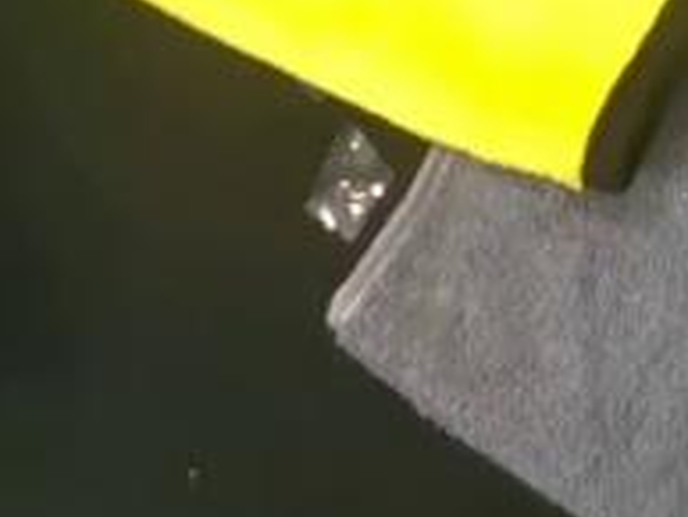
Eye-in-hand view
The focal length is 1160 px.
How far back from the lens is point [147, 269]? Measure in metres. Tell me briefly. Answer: From where the picture was taken, point [147, 269] is about 0.345 m away.
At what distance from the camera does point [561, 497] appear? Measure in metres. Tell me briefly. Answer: Point [561, 497] appears at a camera distance of 0.283 m.
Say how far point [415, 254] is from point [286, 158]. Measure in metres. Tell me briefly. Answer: The estimated distance from point [286, 158] to point [415, 254] is 0.050 m.
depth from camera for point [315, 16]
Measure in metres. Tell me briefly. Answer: In this image, the depth of point [315, 16] is roughly 0.302 m.
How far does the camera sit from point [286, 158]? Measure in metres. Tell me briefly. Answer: Point [286, 158] appears at a camera distance of 0.324 m.
